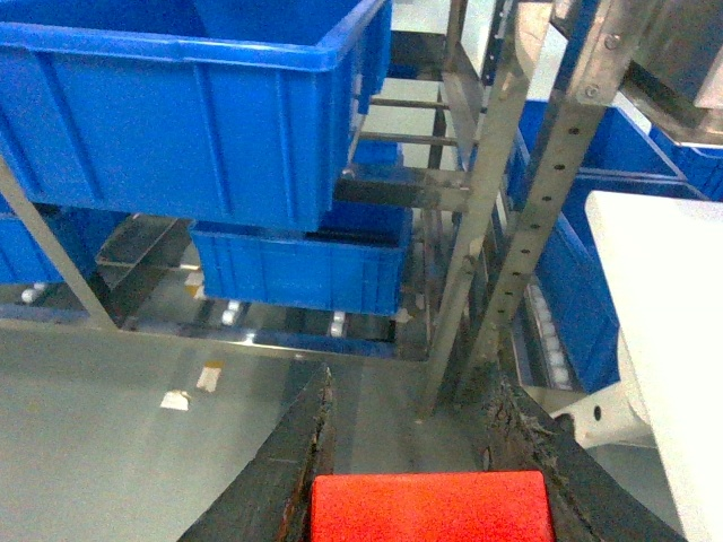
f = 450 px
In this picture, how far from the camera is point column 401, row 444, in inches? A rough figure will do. around 41 in
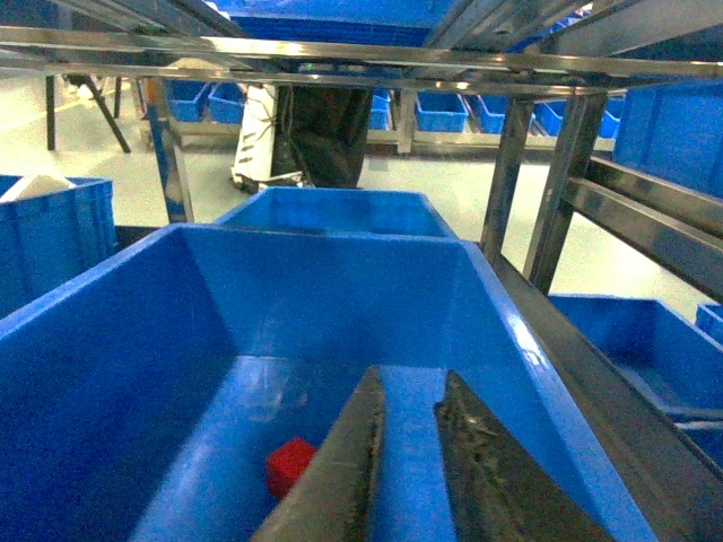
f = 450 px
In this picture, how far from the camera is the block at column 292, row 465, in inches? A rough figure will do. around 14 in
